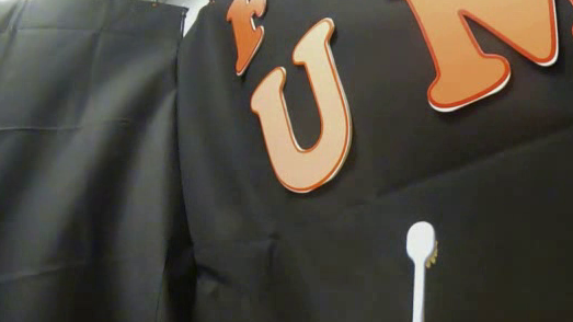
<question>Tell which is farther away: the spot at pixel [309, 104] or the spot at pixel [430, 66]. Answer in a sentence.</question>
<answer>The spot at pixel [309, 104] is further.</answer>
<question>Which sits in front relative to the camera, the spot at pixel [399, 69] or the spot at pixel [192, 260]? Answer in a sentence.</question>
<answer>The spot at pixel [399, 69] sits closer.</answer>
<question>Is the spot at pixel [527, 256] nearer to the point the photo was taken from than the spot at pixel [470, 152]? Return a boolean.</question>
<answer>True</answer>
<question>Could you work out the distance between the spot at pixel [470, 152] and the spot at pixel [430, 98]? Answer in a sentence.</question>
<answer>It's about 106 millimeters.</answer>
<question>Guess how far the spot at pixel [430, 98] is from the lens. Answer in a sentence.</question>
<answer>The spot at pixel [430, 98] sits about 451 millimeters away.</answer>
